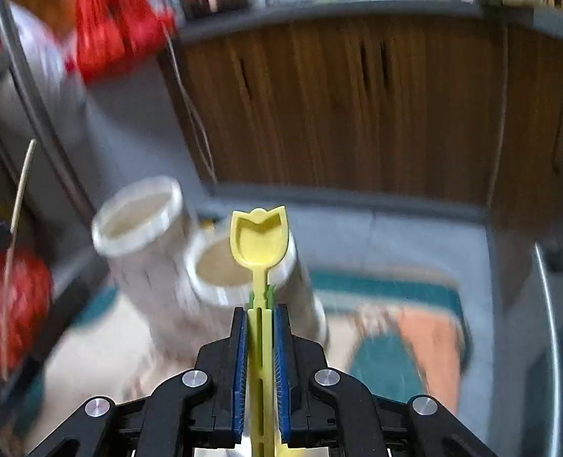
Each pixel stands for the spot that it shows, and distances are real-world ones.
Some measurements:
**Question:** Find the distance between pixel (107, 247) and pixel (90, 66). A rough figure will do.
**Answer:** 86 centimeters

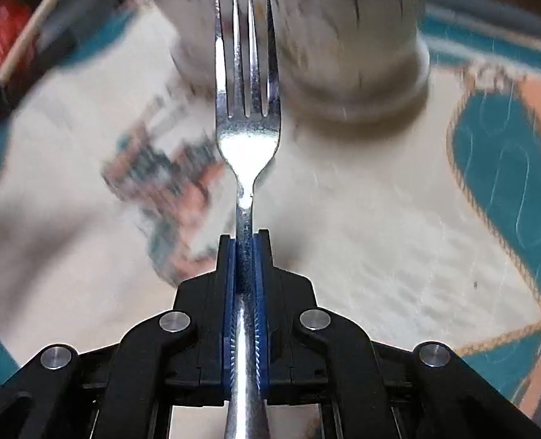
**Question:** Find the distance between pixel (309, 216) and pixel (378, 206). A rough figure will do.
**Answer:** 4 centimeters

